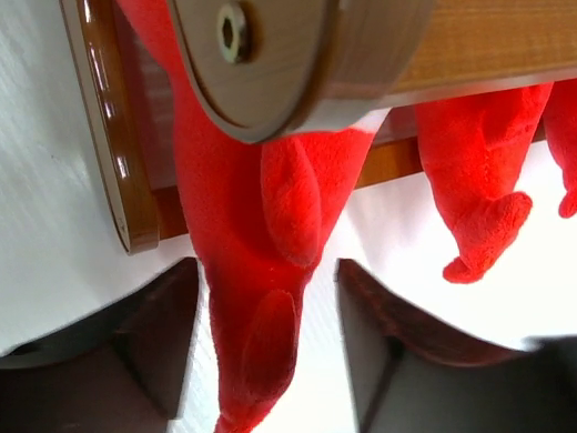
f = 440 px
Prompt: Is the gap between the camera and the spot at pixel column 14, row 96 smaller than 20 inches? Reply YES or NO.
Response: YES.

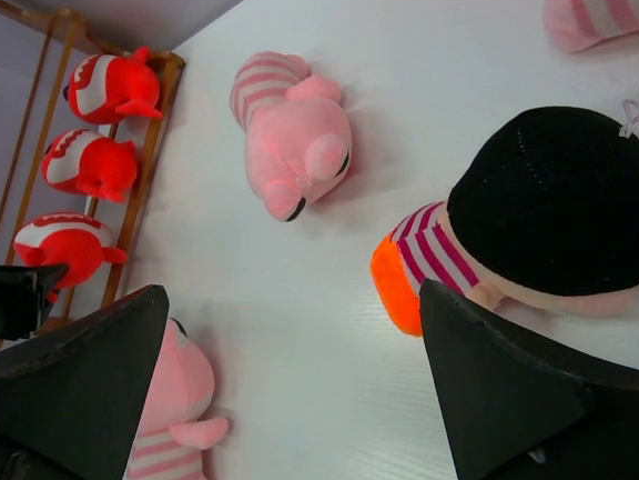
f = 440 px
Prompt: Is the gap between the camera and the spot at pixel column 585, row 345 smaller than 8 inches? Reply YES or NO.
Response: NO.

